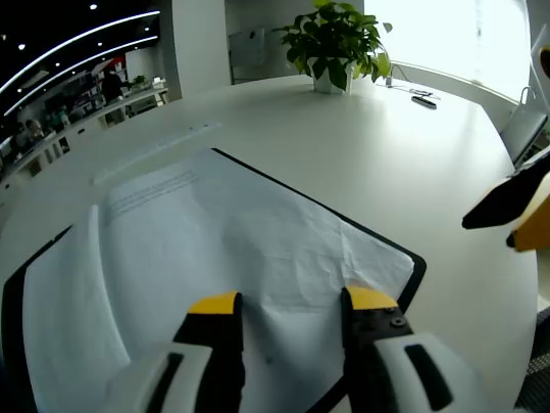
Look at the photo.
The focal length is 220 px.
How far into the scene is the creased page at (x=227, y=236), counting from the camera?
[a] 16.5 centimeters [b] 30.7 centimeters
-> a
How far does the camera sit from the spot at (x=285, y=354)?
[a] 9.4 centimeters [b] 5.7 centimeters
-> a
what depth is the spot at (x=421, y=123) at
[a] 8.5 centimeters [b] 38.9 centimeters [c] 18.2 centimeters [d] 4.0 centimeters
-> b
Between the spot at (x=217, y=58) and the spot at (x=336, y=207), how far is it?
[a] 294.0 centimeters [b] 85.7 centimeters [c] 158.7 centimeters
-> a
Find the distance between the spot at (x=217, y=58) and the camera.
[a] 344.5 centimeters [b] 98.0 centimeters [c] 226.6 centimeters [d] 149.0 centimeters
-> c
